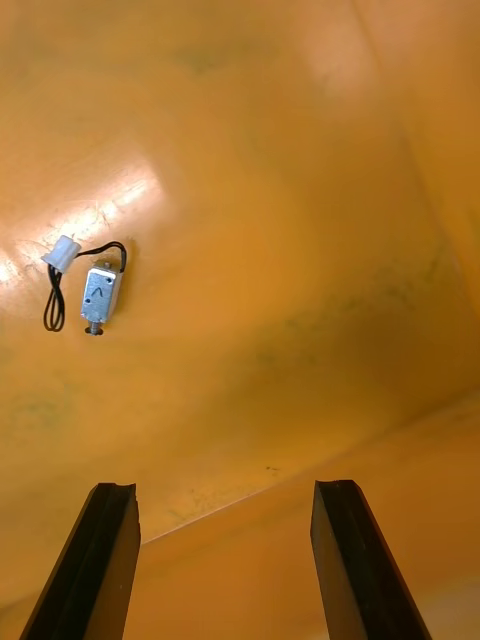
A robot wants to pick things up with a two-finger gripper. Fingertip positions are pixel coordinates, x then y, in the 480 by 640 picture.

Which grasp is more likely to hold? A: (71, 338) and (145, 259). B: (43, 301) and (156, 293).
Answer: A

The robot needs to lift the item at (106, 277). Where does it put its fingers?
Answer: [[88, 377], [124, 210]]

